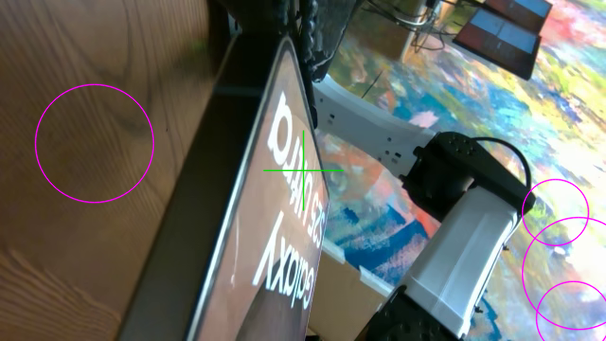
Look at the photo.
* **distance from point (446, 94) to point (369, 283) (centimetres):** 105.6
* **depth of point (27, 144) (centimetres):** 34.0
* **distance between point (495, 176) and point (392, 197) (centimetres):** 74.3
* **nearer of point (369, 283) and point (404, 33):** point (369, 283)
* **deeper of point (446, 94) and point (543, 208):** point (446, 94)
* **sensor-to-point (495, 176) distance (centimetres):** 33.6
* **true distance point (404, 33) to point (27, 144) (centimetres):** 151.9
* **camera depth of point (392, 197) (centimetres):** 106.9
